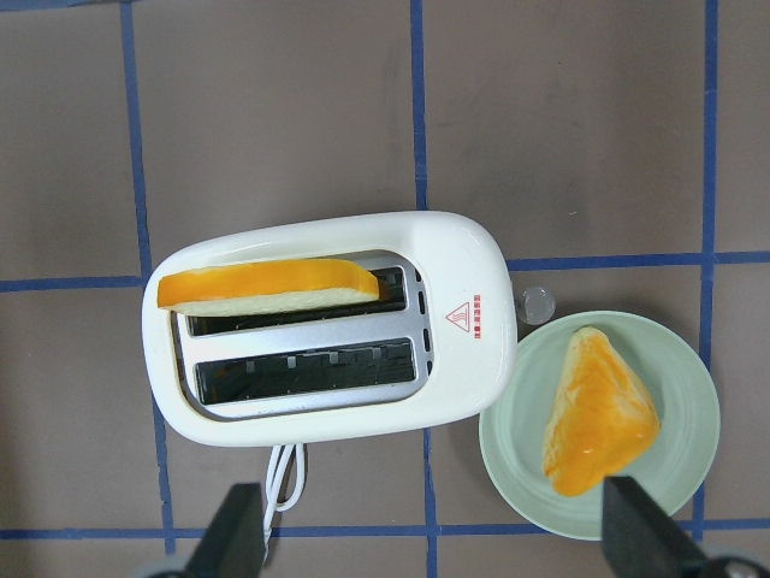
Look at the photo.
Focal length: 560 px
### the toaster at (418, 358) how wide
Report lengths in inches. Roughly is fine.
About 5 inches

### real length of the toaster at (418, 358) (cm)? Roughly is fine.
About 22 centimetres

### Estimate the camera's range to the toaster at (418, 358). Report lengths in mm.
About 326 millimetres

